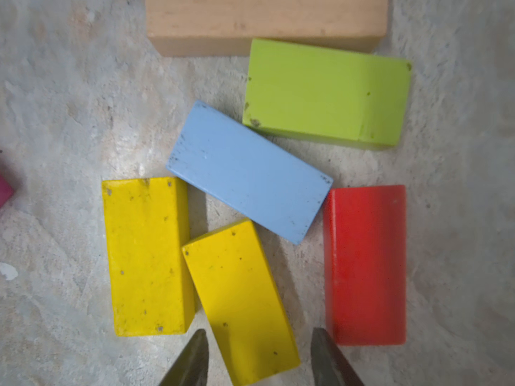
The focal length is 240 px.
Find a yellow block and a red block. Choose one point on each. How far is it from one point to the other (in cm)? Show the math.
Yellow block: at (225, 257), depth ≈ 9.6 cm
Red block: at (365, 213), depth ≈ 9.4 cm
Offset in the image plane ≈ 5.8 cm
Depth offset = 9.6 - 9.4 = 0.2 cm
Distance = sqrt(offset in the image plane^2 + depth offset^2) = sqrt(5.8^2 + 0.2^2) = 5.8 cm
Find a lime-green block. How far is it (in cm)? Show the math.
Pixel: (320, 94)
Edge pixels: (247, 84), (405, 107)
Size in the image = sqrt((405 - 247)^2 + (107 - 84)^2) = 160 px
Real size ≈ 6.2 cm
Distance from the camera = focal length * real size / size in the image = 240 * 6.2 / 160 = 9.3 cm
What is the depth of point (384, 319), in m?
0.10
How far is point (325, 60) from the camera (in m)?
0.09
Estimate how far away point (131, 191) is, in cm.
9.5
